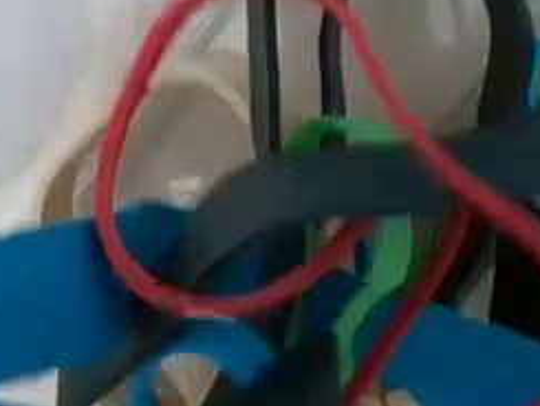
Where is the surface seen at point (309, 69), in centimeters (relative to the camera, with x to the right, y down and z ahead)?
(0.8, -2.4, 12.9)

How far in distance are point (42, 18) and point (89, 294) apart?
0.222 feet

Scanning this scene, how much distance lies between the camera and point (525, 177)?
0.086 metres

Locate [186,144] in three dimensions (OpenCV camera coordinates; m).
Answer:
(-0.015, -0.011, 0.137)

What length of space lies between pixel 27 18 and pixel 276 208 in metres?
0.071

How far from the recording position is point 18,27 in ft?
0.435

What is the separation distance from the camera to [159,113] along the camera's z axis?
0.447 ft

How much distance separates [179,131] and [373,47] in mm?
39

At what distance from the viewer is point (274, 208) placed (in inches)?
3.37

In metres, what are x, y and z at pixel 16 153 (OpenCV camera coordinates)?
(-0.046, -0.009, 0.140)

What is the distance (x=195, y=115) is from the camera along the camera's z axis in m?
0.135

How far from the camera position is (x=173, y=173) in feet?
0.457

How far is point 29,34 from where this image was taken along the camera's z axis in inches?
5.23

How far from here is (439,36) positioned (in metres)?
0.127

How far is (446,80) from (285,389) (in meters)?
0.070

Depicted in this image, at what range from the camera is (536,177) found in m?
0.086

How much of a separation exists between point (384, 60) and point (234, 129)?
0.031m
